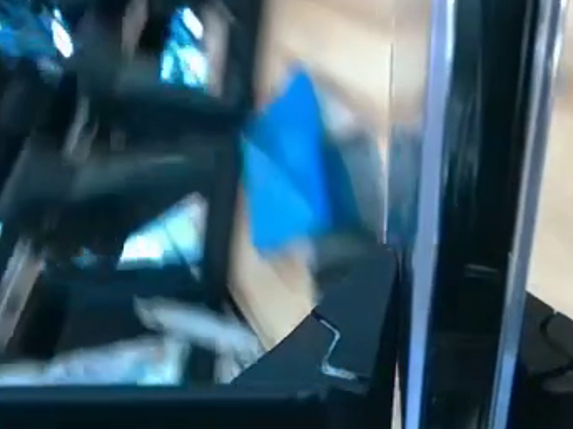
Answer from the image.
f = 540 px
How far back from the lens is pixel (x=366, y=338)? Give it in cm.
6.7 centimetres
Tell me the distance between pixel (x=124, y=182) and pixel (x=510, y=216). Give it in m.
0.185 metres
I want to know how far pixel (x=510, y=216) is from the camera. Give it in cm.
5.8 centimetres
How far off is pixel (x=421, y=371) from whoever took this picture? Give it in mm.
66 millimetres
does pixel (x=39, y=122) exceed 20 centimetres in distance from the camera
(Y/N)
Y
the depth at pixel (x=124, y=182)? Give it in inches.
8.7 inches
